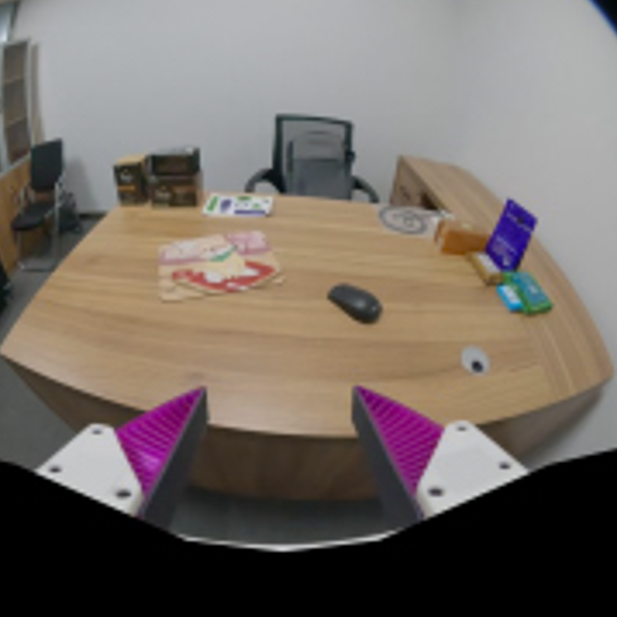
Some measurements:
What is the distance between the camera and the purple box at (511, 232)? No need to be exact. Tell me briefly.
I'd estimate 0.69 metres.
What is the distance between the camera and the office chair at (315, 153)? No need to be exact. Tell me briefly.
I'd estimate 1.35 metres.
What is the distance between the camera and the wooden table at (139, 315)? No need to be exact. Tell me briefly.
I'd estimate 0.50 metres.
